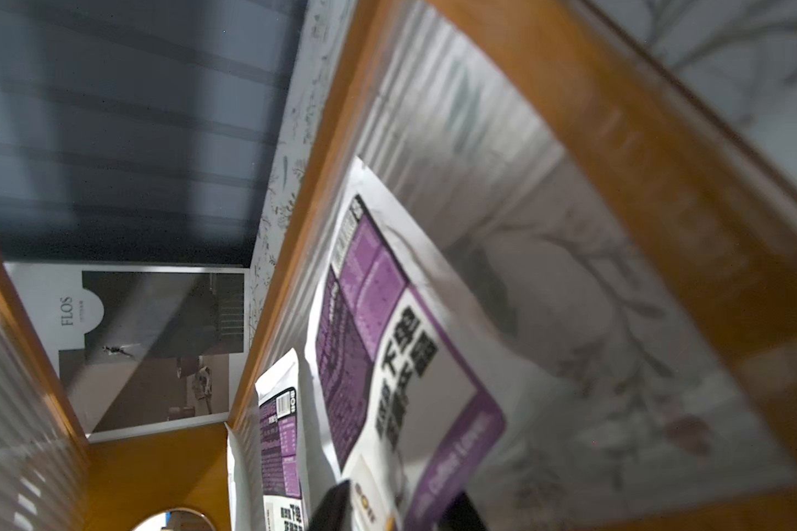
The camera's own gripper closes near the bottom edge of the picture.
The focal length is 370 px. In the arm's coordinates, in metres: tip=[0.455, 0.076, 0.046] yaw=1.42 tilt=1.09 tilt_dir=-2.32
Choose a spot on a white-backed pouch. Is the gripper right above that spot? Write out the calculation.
White-backed pouch: at (278, 383)
Going straight down, the gripper lands at: (401, 507)
Offset right in the picture ≈ -0.153 m
Offset up in the picture ≈ 0.008 m
Picture right, in the arm's axes = (cos(yaw), sin(yaw)) = (cos(1.42), sin(1.42)) = (0.150, 0.989)
Picture up, in the arm's axes = (-sin(yaw), cos(yaw)) = (-0.989, 0.150)
Move = offset right · picture right + offset up · picture up = -0.153 · (0.150, 0.989) + 0.008 · (-0.989, 0.150) = (-0.031, -0.150) m
Goal = tip + move = (0.455, 0.076) + (-0.031, -0.150) = (0.424, -0.074) m
Distance to move = √((-0.031)² + (-0.150)²) = 0.153 m
Lined up (within 0.02 m)? 0.153 ≥ 0.02, so no
